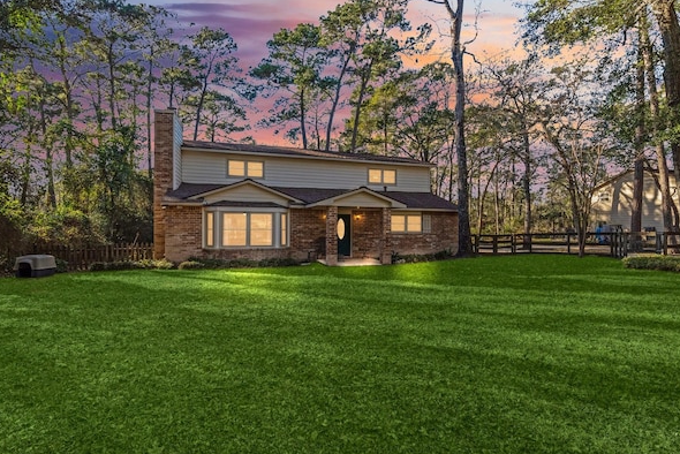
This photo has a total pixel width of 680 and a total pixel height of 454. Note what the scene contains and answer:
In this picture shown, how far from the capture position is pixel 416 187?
2185 centimetres

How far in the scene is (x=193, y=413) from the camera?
10.3 feet

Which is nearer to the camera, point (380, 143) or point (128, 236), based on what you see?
point (128, 236)

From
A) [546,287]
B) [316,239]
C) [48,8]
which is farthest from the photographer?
[316,239]

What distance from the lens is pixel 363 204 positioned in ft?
56.2

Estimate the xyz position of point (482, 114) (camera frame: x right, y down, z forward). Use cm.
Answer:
(769, -608, 2016)

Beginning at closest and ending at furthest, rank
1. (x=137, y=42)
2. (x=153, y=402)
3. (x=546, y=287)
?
(x=153, y=402) → (x=546, y=287) → (x=137, y=42)

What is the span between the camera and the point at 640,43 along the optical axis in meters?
15.6

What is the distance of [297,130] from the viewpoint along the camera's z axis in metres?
35.9

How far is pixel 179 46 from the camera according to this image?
32296 millimetres

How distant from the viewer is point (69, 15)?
1222 centimetres

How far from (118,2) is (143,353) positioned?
112ft

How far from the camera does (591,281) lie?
1052 centimetres

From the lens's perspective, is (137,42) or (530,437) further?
(137,42)

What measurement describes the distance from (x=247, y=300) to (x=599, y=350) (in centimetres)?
620

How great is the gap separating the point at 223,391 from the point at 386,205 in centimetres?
1448

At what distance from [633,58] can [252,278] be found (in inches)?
688

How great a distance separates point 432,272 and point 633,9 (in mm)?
10780

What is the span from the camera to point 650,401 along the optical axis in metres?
3.31

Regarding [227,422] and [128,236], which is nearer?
[227,422]

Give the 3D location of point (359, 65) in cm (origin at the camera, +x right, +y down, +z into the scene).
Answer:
(159, -1355, 3127)

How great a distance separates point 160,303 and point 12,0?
11.6 metres

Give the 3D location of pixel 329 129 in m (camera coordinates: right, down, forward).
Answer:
(-0.98, -8.75, 33.64)
